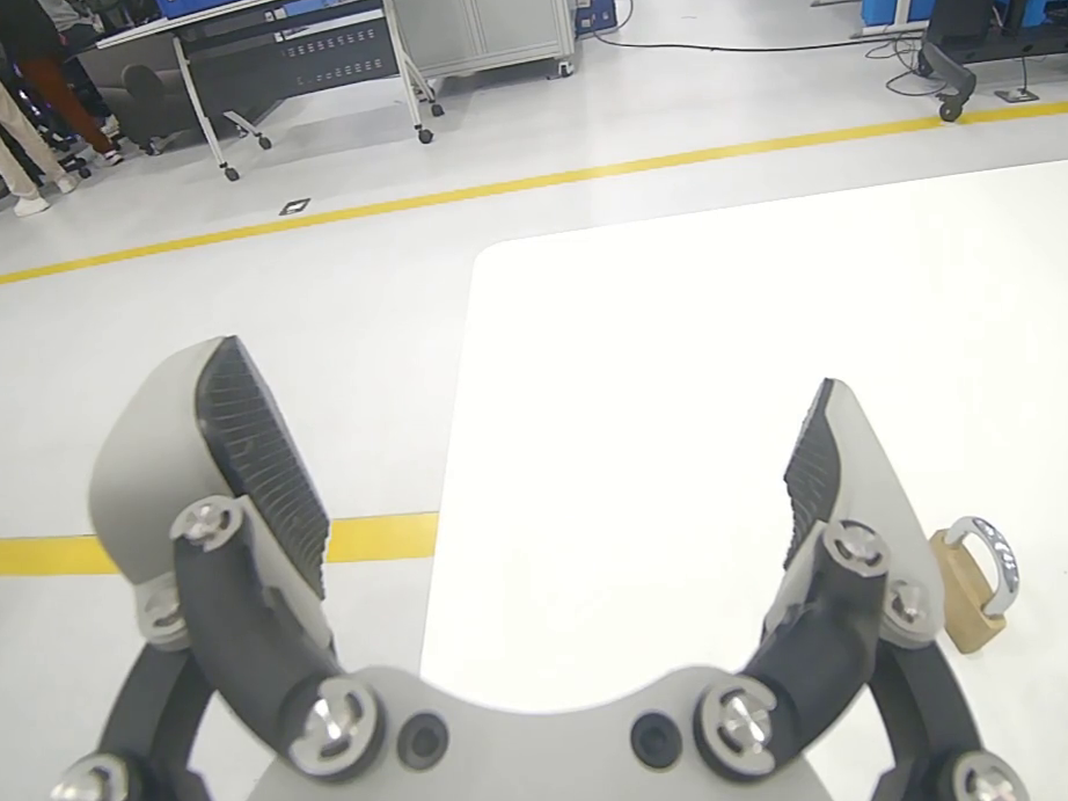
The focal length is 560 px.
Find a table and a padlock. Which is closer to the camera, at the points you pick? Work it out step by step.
Table: pixel (761, 328), depth ≈ 39.4 cm
Padlock: pixel (972, 588), depth ≈ 24.3 cm
Comparison: 24.3 < 39.4
Answer: padlock
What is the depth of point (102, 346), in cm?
185.1
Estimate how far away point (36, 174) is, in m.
3.199
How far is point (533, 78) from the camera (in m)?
3.052
